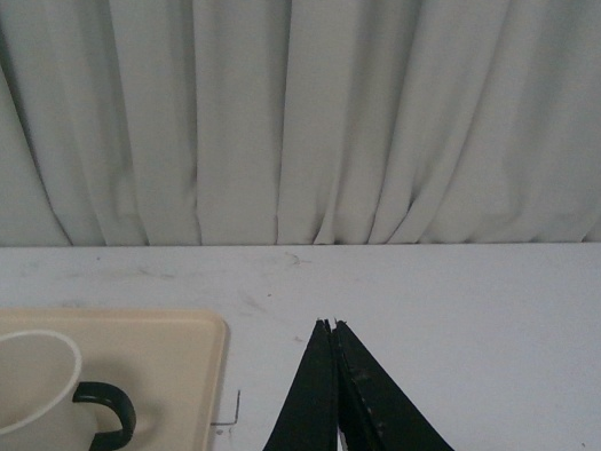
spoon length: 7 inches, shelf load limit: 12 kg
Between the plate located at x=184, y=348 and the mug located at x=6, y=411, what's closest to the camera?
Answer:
mug
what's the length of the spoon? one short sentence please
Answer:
the spoon is 7 inches long.
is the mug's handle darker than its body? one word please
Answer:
yes
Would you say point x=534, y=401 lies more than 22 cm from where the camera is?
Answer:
yes
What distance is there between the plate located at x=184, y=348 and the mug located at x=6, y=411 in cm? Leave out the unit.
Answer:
15.9
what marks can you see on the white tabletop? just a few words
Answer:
faint smudges and dark specks
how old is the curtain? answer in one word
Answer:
unknown
